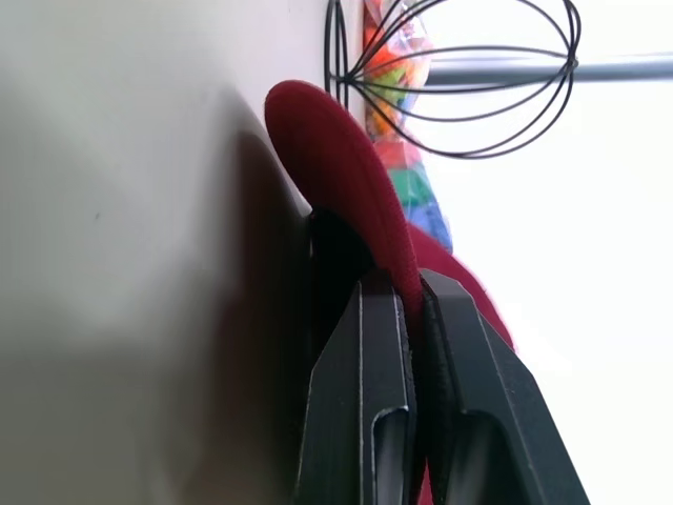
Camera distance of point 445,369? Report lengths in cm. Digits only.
6.2
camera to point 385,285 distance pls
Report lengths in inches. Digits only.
3.0
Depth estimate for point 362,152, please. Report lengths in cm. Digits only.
8.7
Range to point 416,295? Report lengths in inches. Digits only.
3.0
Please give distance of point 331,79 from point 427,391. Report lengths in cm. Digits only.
29.2
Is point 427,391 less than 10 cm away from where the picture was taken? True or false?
True
